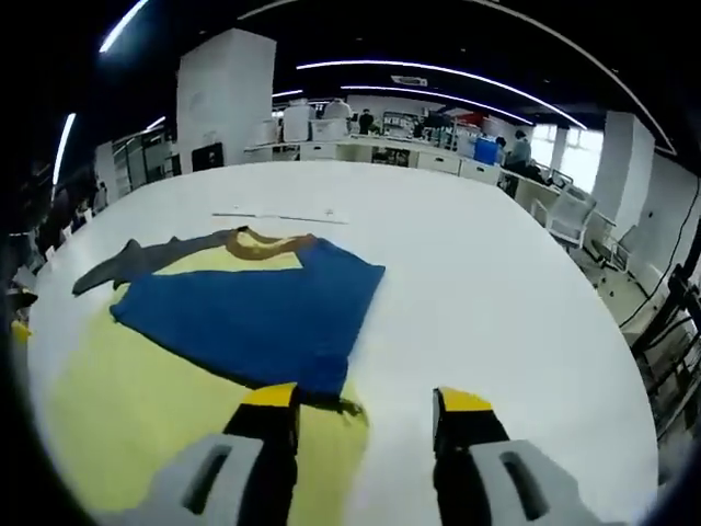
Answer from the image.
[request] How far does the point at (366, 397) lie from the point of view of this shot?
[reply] It's 5.4in away.
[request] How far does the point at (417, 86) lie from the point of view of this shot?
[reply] It's 167.7in away.
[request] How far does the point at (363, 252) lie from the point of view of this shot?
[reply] It's 11.0in away.
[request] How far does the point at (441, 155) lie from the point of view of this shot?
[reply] It's 70.7in away.
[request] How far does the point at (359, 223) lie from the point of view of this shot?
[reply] It's 13.9in away.
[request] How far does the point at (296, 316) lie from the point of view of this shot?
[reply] It's 7.1in away.
